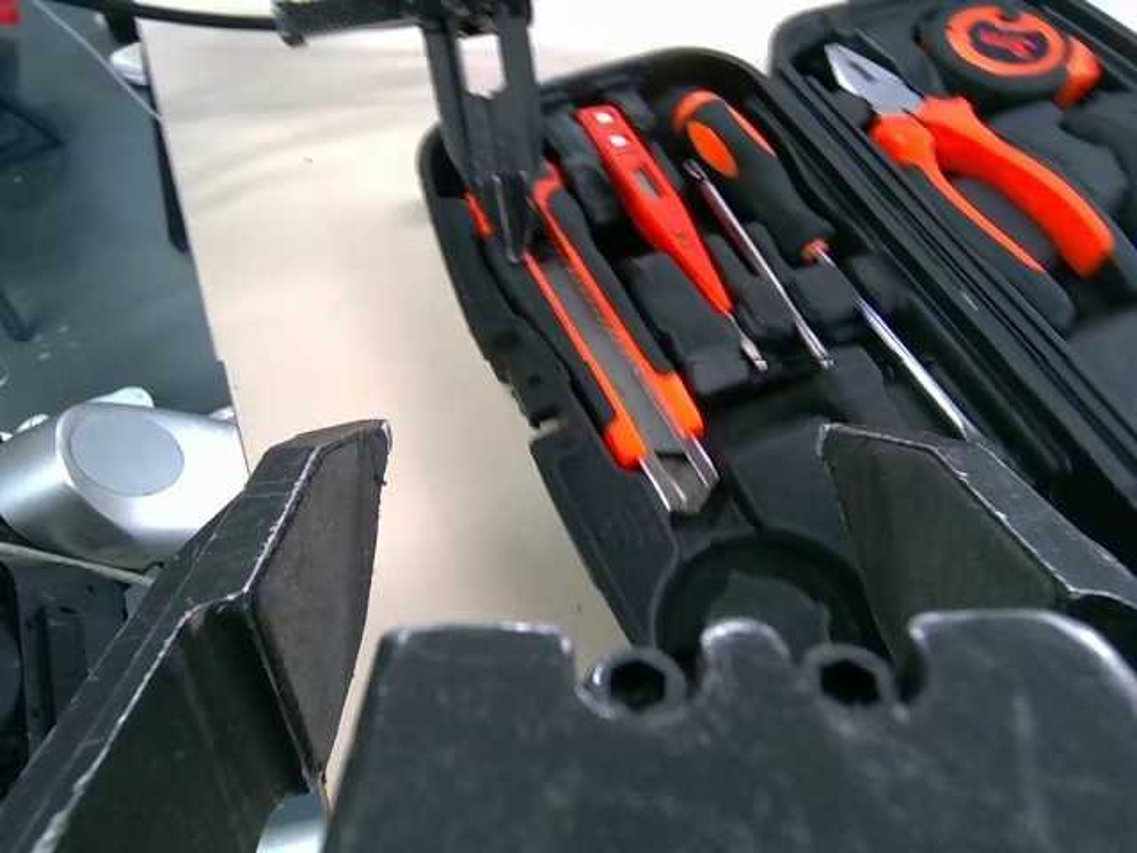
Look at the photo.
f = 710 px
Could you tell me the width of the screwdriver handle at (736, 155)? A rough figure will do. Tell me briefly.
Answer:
22 mm, roughly.
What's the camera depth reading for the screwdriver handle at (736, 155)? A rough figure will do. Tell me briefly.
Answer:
Estimated at 249 mm.
